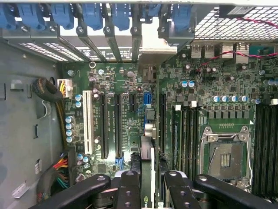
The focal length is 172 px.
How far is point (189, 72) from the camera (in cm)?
23.8
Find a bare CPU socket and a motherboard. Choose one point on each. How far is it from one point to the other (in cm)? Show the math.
Bare CPU socket: at (226, 159), depth ~ 25.1 cm
Motherboard: at (117, 86), depth ~ 23.8 cm
Gap across the image ~ 19.0 cm
Depth gap = 25.1 - 23.8 = 1.3 cm
Straight-line distance = sqrt(gap across the image**2 + depth gap**2) = sqrt(19.0**2 + 1.3**2) = 19.0 cm
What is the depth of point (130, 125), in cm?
24.2
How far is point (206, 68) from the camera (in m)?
0.23
